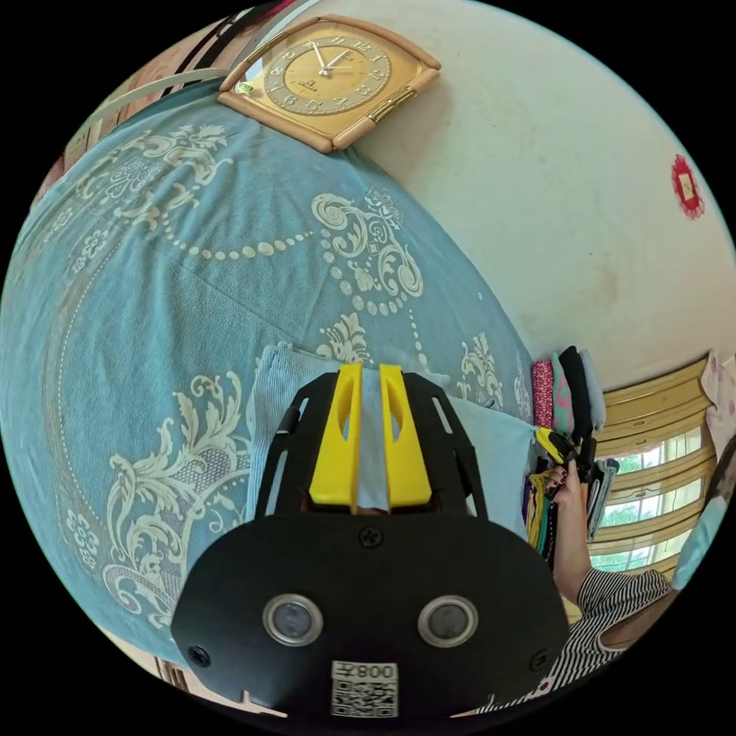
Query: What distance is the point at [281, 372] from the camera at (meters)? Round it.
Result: 0.21
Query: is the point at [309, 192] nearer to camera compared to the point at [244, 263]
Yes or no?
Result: No
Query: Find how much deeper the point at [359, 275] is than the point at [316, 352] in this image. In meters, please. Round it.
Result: 0.07
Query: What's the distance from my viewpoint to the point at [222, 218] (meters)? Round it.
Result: 0.18
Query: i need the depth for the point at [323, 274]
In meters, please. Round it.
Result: 0.27
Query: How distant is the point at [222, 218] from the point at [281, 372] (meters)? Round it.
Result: 0.21
